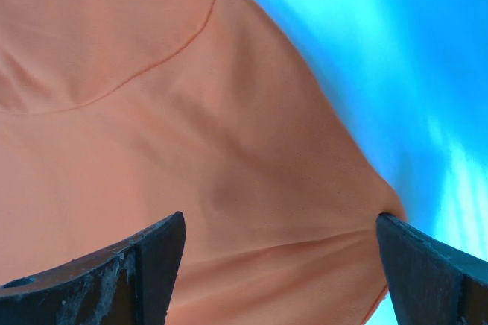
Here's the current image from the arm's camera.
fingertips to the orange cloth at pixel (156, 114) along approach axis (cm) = 6
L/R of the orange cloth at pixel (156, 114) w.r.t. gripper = left
